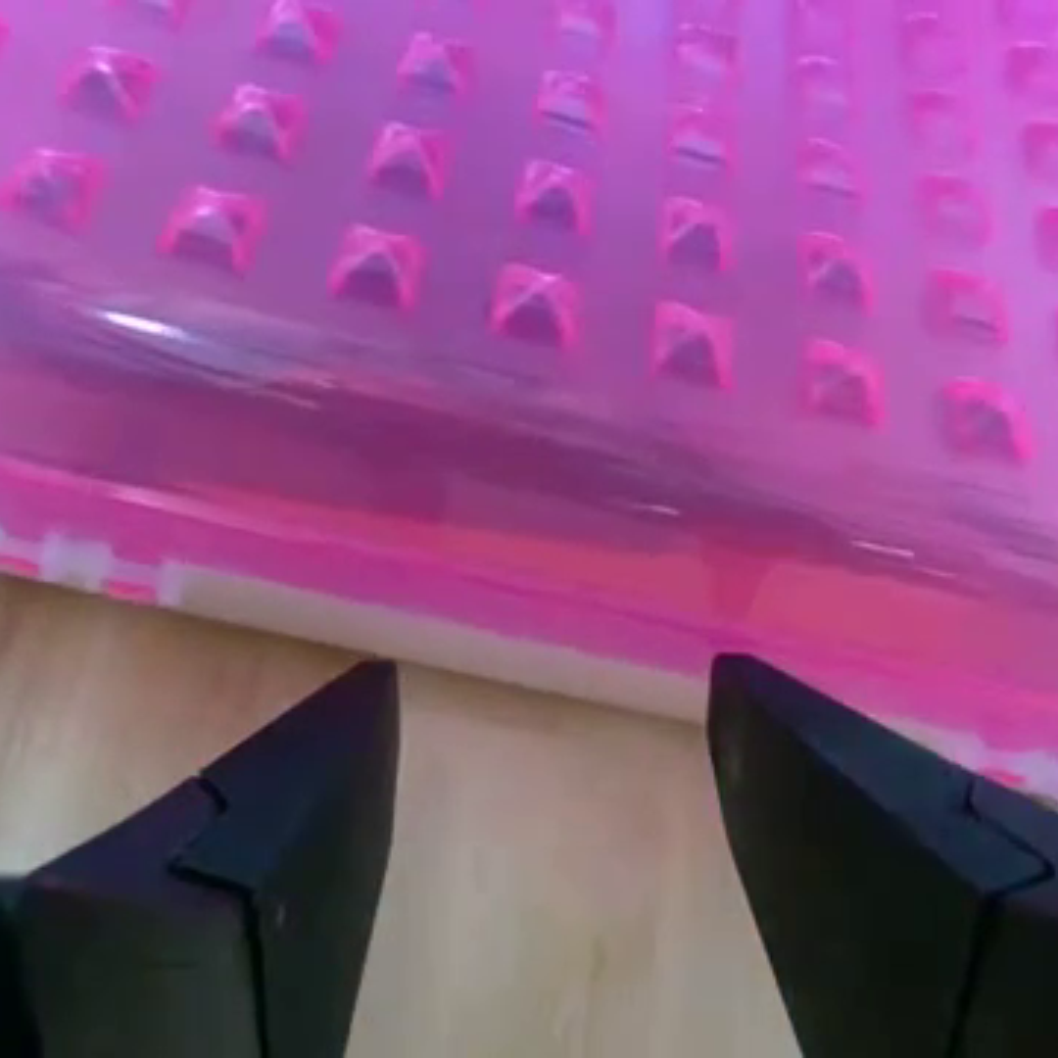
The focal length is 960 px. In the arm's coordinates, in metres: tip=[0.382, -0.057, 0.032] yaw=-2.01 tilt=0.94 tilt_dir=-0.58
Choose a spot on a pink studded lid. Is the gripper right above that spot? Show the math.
Pink studded lid: at (803, 327)
Going straight down, the gripper lands at: (497, 800)
Error right in the picture ≈ 0.020 m
Error up in the picture ≈ 0.033 m
Picture right, in the arm's axes = (cos(yaw), sin(yaw)) = (cos(-2.01), sin(-2.01)) = (-0.425, -0.905)
Picture up, in the arm's axes = (-sin(yaw), cos(yaw)) = (0.905, -0.425)
Move = error right × picture right + error up × picture up = 0.020 × (-0.425, -0.905) + 0.033 × (0.905, -0.425) = (0.021, -0.032) m
New position = tip + move = (0.382, -0.057) + (0.021, -0.032) = (0.403, -0.089) m
Distance to move = √(0.021² + (-0.032)²) = 0.038 m
Lined up (within 0.02 m)? 0.038 ≥ 0.02, so no
